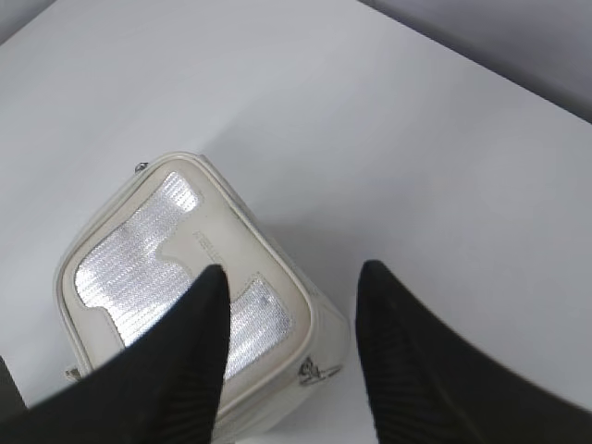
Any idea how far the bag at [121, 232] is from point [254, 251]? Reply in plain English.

Approximately 110 millimeters.

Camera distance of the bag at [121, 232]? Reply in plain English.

Its depth is about 316 millimeters.

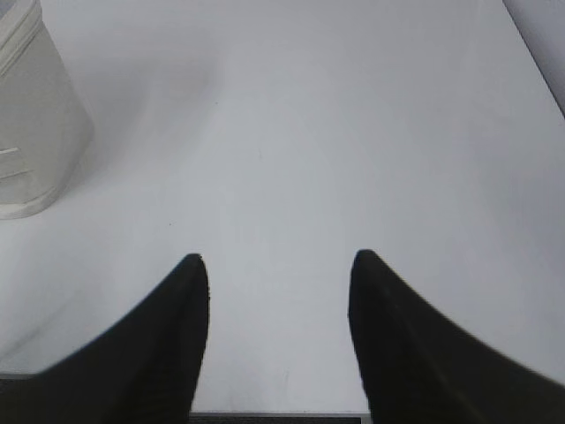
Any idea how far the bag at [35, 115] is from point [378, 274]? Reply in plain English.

Approximately 332 millimeters.

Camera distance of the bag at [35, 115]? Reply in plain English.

Its depth is about 341 millimeters.

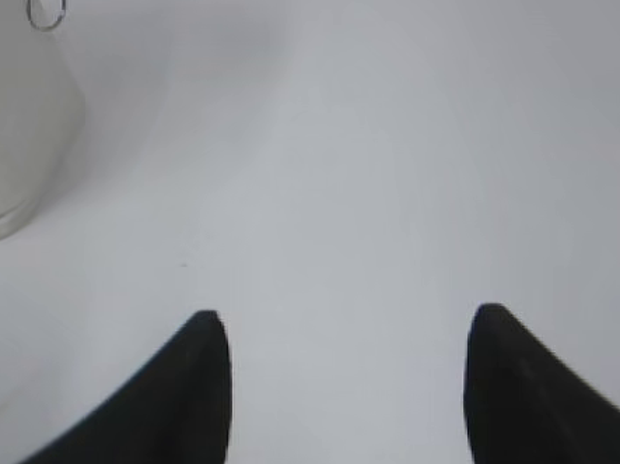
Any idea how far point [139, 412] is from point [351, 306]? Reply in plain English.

Approximately 270 millimeters.

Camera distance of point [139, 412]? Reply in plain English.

Its depth is about 87 millimeters.

